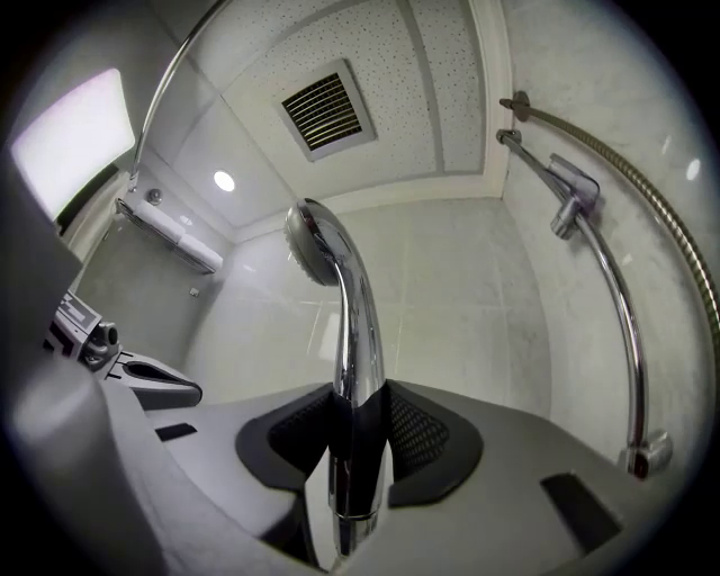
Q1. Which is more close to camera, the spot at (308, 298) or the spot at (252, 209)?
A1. the spot at (308, 298)

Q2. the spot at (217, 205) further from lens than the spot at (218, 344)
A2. yes

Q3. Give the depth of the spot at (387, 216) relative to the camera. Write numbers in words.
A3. fifty-seven centimetres

